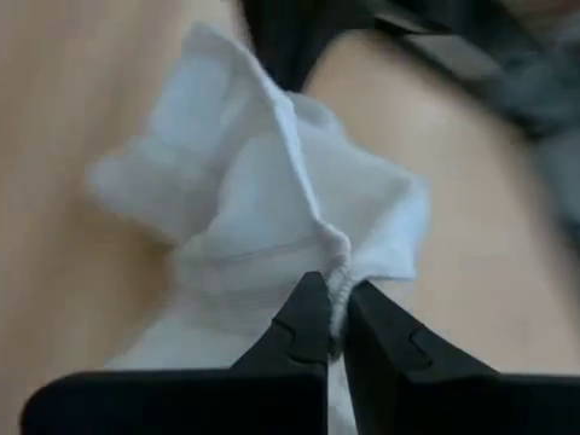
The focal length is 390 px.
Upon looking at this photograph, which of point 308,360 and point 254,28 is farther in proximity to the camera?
point 254,28

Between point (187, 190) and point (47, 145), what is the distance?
0.085 meters

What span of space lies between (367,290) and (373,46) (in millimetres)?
527

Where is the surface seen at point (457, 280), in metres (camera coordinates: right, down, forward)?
(0.159, 0.060, 0.367)

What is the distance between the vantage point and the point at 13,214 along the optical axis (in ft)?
0.617

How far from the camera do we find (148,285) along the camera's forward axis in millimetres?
206

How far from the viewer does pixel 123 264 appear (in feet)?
0.672

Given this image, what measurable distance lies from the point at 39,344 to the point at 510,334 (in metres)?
0.385

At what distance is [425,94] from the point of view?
0.559m

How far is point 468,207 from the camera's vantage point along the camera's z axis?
0.455 meters

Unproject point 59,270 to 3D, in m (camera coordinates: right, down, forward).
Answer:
(-0.109, 0.025, 0.187)

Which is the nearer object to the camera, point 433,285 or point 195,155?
point 195,155

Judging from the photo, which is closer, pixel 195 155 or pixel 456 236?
pixel 195 155

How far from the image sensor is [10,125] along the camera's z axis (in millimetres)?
209

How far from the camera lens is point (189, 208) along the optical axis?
0.201 m

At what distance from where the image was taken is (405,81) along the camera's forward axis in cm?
53.9

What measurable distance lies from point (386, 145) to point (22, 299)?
1.152 ft

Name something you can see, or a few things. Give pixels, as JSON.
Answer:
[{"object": "towel", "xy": [334, 256]}]
